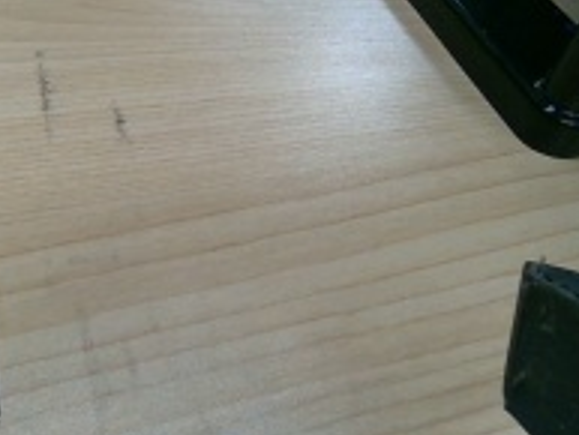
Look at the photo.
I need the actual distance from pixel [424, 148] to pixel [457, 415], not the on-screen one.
A string stretched from pixel [424, 148] to pixel [457, 415] would measure 86 mm.
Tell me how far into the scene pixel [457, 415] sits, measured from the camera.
The picture puts pixel [457, 415] at a depth of 151 mm.
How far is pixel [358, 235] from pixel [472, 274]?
Pixel [358, 235] and pixel [472, 274] sit about 31 mm from each other.
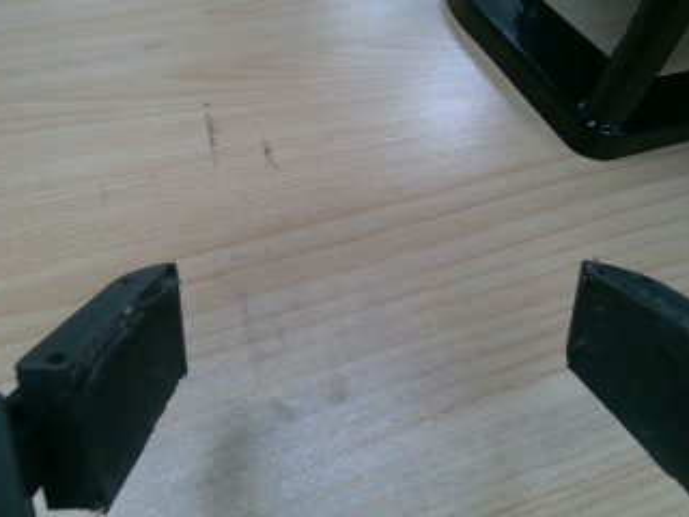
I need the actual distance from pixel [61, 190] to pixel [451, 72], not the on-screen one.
A string stretched from pixel [61, 190] to pixel [451, 72] would measure 178 mm.
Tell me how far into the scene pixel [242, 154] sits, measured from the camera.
The picture puts pixel [242, 154] at a depth of 187 mm.
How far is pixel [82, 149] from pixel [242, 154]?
Pixel [82, 149] and pixel [242, 154] sit about 66 mm from each other.
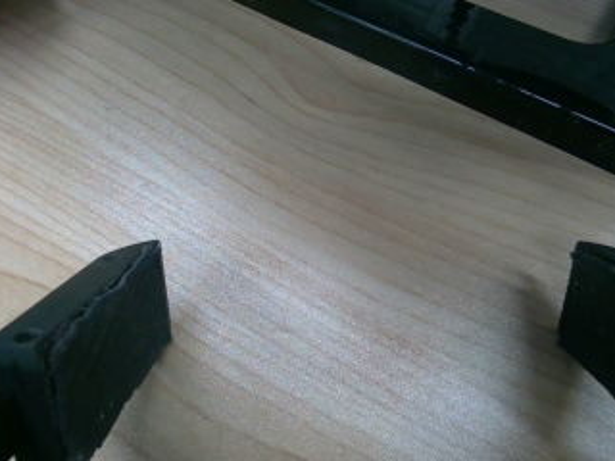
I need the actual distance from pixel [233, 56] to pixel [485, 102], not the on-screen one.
A string stretched from pixel [233, 56] to pixel [485, 102] would measure 84 mm.
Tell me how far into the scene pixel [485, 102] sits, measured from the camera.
The picture puts pixel [485, 102] at a depth of 123 mm.
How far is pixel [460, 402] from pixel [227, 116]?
Pixel [460, 402] and pixel [227, 116] sit about 103 mm from each other.
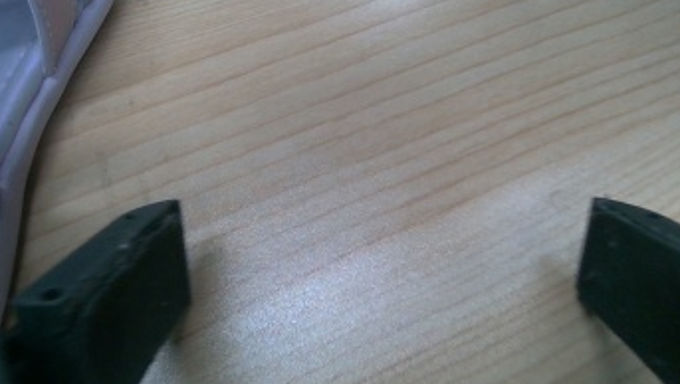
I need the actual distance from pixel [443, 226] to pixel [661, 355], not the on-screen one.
A string stretched from pixel [443, 226] to pixel [661, 355] would measure 50 mm.
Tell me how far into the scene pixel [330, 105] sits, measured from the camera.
The picture puts pixel [330, 105] at a depth of 124 mm.
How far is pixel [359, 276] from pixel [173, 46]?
Pixel [359, 276] and pixel [173, 46] sit about 93 mm from each other.
